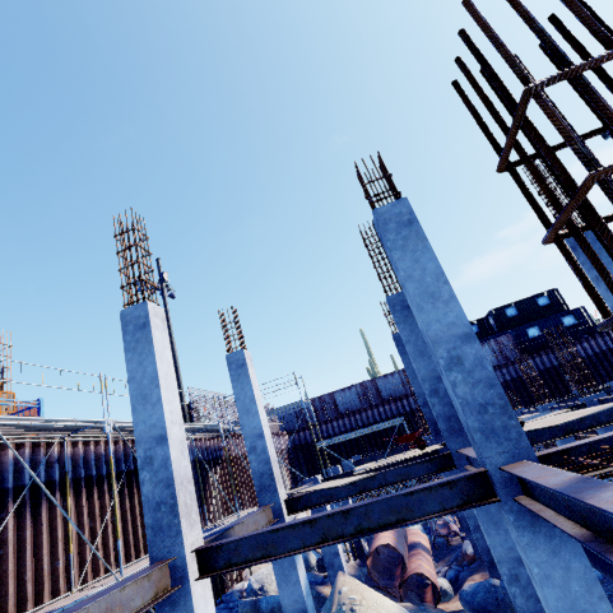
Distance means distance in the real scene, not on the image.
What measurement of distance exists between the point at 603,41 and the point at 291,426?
38.6 meters

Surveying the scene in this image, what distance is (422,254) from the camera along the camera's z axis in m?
6.54

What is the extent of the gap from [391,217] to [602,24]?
17.0ft

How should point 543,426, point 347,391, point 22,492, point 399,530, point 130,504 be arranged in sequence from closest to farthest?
point 543,426
point 22,492
point 130,504
point 399,530
point 347,391

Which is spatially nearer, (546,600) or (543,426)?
(546,600)

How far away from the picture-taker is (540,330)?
36.0 m

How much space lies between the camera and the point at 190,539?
6326mm

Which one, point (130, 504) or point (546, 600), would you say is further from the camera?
point (130, 504)

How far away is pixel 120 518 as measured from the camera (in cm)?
1339

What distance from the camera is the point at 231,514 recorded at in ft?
68.9

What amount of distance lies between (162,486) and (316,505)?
5537 mm

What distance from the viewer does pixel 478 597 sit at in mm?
13292

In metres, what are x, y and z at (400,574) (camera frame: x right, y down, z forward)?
(3.04, 8.82, 14.43)

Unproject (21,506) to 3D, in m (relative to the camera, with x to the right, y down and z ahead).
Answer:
(-7.19, 5.00, 10.03)

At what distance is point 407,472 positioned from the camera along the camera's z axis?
418 inches

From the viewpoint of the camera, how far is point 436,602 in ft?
46.1

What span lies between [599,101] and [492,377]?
4968 mm

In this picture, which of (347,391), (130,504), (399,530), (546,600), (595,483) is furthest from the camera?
(347,391)

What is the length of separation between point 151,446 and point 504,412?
5.30 m

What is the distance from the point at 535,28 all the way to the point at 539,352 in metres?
36.2

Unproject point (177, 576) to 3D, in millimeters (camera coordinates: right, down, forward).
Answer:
(-1888, 3886, 6027)

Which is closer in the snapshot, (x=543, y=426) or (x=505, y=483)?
(x=505, y=483)

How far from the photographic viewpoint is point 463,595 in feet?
45.0
